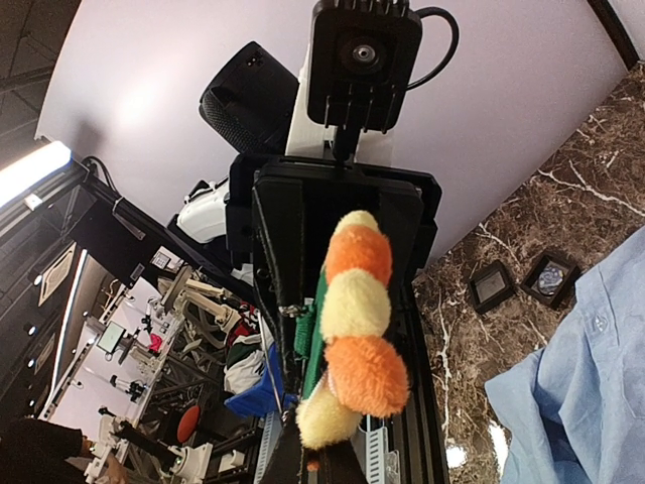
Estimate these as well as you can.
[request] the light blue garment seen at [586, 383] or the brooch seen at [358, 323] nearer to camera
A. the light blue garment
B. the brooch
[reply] B.
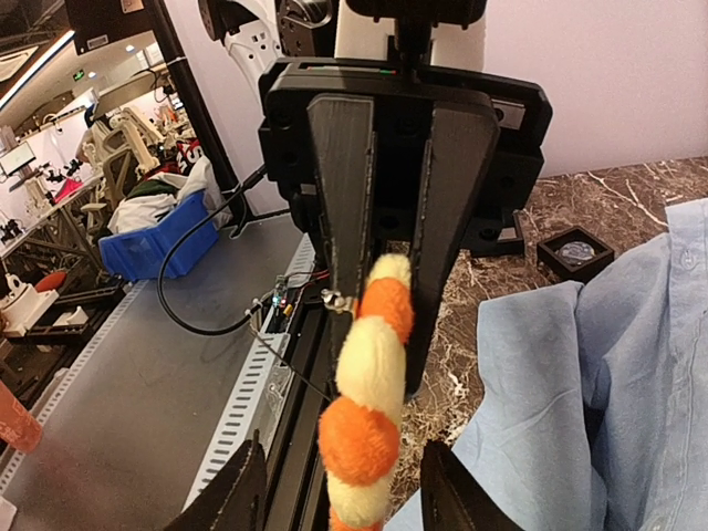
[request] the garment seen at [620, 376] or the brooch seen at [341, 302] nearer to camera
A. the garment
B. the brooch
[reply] B.
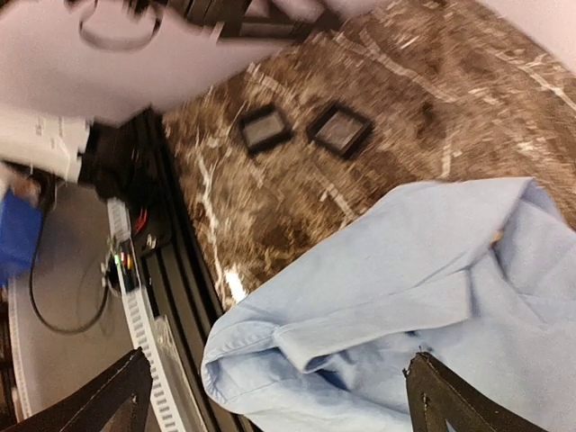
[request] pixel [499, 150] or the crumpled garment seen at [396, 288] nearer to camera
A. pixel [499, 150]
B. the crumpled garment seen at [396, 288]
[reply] B.
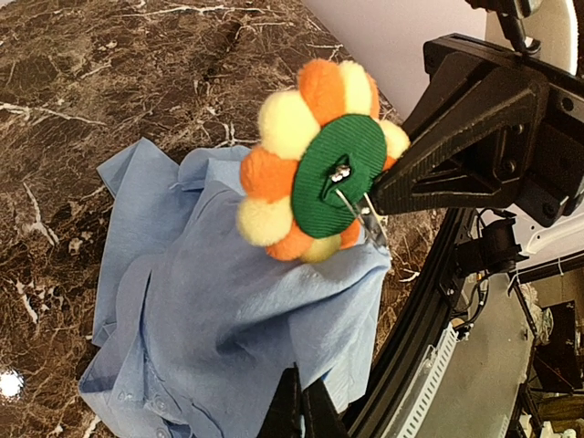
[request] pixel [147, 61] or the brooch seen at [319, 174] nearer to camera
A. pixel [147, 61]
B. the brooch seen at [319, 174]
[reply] B.
